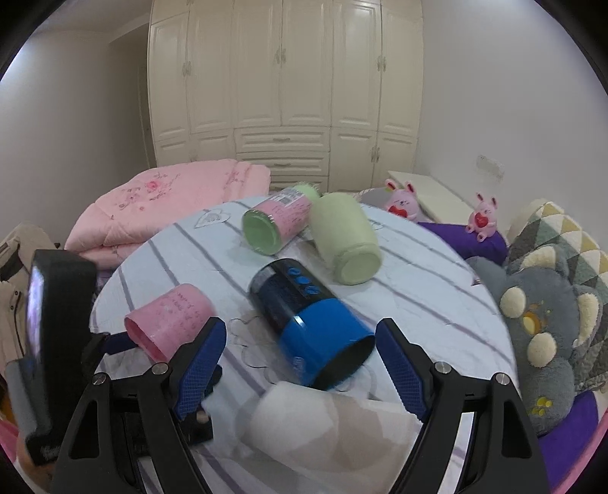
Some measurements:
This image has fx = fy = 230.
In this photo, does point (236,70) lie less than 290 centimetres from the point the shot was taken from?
yes
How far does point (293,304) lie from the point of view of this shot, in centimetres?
About 17.1 centimetres from the camera.
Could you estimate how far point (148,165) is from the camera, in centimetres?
279.7 centimetres, roughly.
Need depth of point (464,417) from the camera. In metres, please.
Depth: 0.129 metres.
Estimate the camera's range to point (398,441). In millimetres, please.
Looks like 81 millimetres.
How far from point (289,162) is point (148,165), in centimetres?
Approximately 248.8 centimetres.
